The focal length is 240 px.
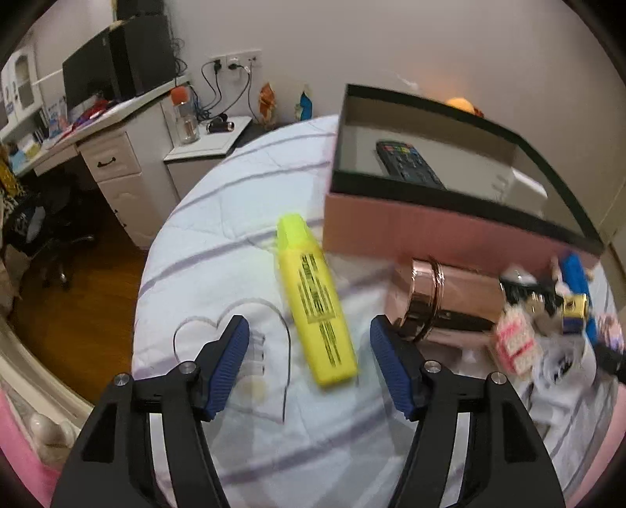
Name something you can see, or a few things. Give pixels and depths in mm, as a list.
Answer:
- rose-gold canister (438, 297): 91 mm
- yellow highlighter (313, 297): 117 mm
- box (430, 226): 124 mm

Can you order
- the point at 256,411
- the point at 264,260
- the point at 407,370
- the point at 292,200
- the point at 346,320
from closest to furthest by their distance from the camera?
the point at 407,370
the point at 256,411
the point at 346,320
the point at 264,260
the point at 292,200

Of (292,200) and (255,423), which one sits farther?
(292,200)

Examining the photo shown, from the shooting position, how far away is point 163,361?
10.6cm

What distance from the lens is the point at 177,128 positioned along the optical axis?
2.633 ft

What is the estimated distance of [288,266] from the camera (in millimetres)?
126

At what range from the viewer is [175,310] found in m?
0.125

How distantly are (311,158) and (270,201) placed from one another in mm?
77

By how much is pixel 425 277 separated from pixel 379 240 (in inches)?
1.89

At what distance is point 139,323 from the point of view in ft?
0.397

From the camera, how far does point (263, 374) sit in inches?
4.18

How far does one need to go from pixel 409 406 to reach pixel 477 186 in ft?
0.805

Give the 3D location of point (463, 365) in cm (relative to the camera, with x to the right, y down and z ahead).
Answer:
(8.8, 6.1, 10.5)

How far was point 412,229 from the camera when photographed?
0.129 metres

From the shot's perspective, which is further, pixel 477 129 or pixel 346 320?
pixel 477 129

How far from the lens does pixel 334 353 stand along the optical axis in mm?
104

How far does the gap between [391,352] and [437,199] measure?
81 mm

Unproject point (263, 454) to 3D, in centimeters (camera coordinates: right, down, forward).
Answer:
(-2.0, 9.0, 8.1)
